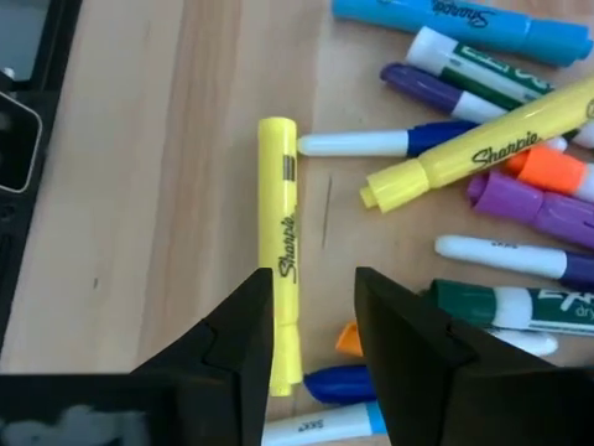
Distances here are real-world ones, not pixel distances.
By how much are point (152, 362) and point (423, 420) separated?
0.046m

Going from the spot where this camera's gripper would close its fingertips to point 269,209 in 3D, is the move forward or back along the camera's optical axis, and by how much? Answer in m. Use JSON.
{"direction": "forward", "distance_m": 0.067}

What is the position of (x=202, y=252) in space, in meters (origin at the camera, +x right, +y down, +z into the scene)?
(-0.045, 0.014, 0.192)

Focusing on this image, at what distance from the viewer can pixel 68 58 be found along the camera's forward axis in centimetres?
22.1

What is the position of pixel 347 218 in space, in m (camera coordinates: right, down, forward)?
(0.023, -0.002, 0.189)

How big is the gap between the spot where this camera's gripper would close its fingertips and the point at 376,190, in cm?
7.6

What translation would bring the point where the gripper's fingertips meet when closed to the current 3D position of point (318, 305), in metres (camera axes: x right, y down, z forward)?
(0.002, 0.020, 0.073)

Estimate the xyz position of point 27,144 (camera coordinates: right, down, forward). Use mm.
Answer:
(-132, -39, 192)

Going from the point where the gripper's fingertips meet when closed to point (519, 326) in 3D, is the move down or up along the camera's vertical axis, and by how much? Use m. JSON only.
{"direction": "down", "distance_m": 0.023}

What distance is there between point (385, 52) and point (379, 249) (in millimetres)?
100

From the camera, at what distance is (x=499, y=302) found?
16.1 centimetres

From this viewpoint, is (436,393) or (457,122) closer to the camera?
(436,393)

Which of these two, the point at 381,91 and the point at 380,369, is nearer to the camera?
the point at 380,369

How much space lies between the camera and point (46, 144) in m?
0.208

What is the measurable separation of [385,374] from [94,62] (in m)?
0.223

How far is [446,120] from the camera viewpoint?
19.2 centimetres

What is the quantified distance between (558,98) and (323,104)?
0.099 meters

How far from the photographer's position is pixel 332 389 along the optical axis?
0.541 feet

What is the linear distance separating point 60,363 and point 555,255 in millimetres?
226

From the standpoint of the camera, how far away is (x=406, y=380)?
0.075 metres

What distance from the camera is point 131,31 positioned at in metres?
0.220

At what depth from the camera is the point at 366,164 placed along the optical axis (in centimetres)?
19.3

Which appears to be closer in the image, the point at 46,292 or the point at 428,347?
the point at 428,347

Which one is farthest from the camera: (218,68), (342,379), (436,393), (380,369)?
(218,68)

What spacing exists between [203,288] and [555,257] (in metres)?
0.152

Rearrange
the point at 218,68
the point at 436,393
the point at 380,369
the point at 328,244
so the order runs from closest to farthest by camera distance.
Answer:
the point at 436,393, the point at 380,369, the point at 328,244, the point at 218,68

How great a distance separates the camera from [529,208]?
16.8 centimetres
